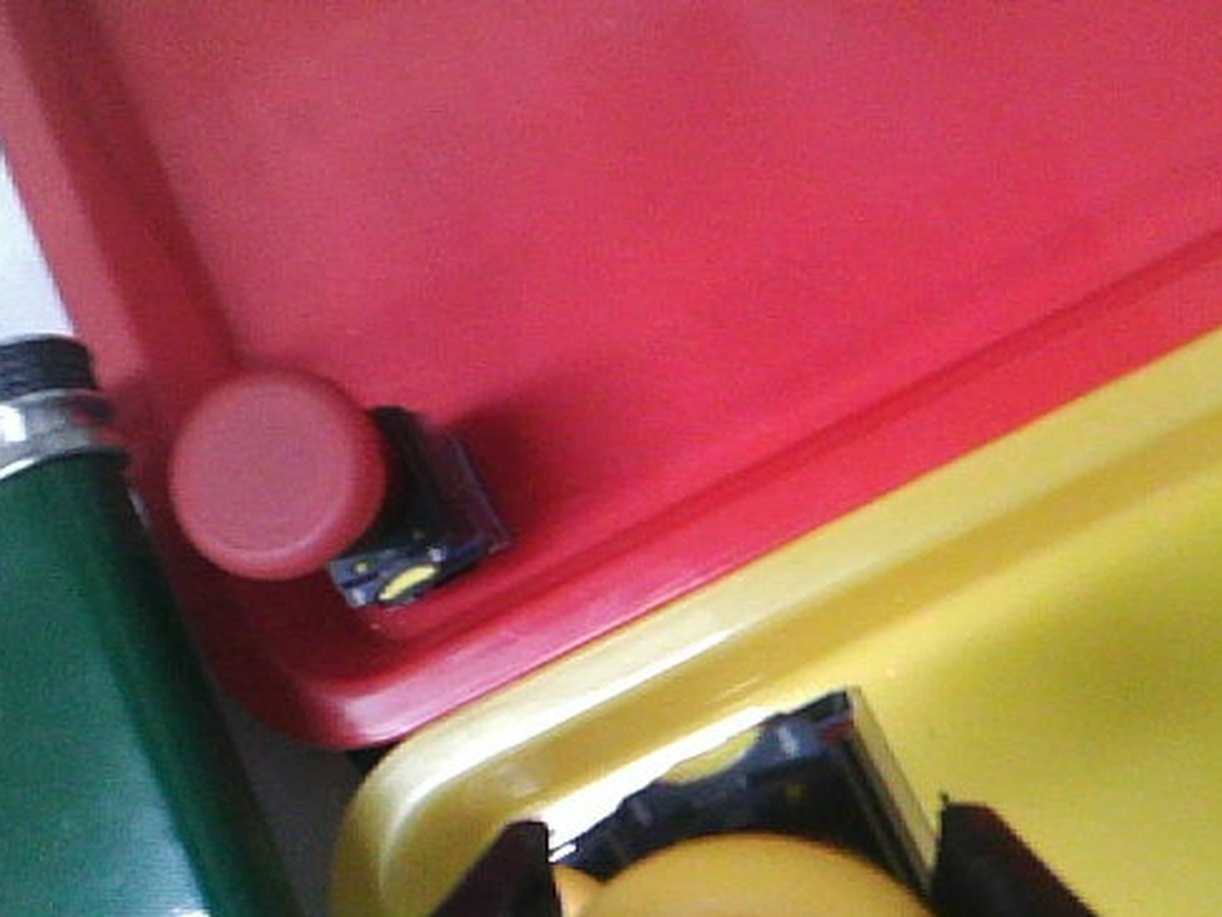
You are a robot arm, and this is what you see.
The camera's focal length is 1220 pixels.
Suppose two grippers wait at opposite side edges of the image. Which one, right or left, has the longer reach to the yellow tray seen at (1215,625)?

left

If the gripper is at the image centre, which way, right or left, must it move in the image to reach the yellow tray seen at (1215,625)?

right

